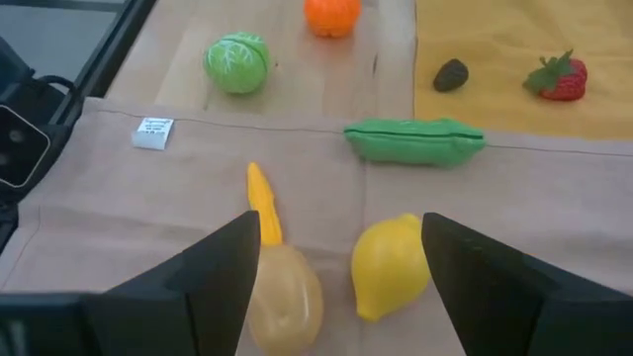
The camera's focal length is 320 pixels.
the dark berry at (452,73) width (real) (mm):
29
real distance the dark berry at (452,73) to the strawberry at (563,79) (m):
0.083
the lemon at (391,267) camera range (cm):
16.5
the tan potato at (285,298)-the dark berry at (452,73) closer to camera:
tan potato
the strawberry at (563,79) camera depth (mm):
249
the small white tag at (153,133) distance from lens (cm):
25.1
